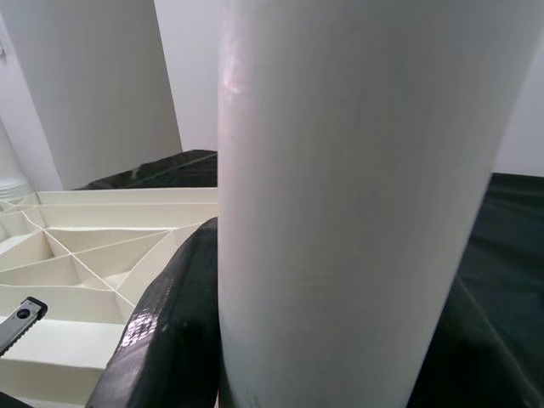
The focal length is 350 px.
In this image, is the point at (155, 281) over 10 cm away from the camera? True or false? False.
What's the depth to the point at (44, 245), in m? Around 0.382 m.
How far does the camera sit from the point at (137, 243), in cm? Around 34.6 cm.
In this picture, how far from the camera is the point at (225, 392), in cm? Around 6.1 cm.
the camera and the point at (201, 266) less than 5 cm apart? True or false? False.
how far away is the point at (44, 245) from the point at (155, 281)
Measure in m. Around 0.394 m.
